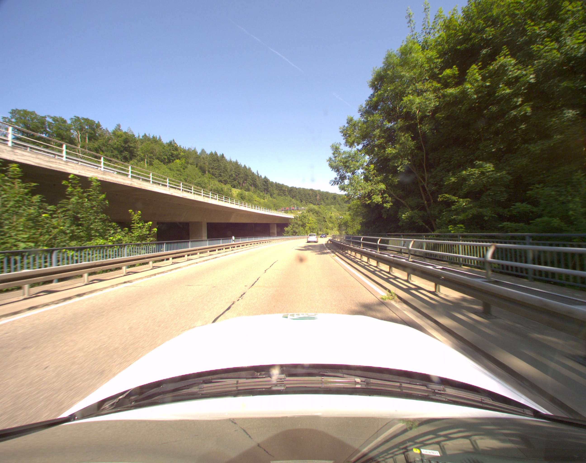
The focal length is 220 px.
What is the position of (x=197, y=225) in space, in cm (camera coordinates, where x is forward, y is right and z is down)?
(3894, -1774, -76)

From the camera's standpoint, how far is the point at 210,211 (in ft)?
131

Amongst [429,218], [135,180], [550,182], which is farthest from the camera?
[135,180]

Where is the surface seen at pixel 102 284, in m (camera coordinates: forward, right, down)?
(6.21, -5.52, 1.51)

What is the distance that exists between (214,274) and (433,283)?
701 centimetres

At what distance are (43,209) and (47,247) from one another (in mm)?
2908

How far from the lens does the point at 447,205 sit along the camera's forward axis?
16.1 m

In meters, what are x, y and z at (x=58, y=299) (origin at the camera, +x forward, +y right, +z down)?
(4.81, -5.24, 1.50)

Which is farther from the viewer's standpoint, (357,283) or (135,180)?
(135,180)

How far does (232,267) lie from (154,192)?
17.2 metres

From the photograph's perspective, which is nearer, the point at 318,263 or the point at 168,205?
the point at 318,263

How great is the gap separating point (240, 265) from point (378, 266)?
6205 mm

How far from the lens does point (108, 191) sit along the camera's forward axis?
64.6ft

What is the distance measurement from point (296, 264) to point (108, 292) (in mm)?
7038

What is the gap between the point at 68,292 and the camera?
17.4ft

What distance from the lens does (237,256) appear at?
14515 mm

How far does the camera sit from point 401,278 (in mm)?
6793

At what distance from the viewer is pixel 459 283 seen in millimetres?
3719

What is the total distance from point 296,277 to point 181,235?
78807 millimetres

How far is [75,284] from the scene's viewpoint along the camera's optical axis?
20.0 feet

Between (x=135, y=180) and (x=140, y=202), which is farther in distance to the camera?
(x=140, y=202)

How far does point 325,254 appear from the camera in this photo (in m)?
15.8

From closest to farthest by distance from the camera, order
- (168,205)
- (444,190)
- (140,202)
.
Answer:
(444,190) < (140,202) < (168,205)
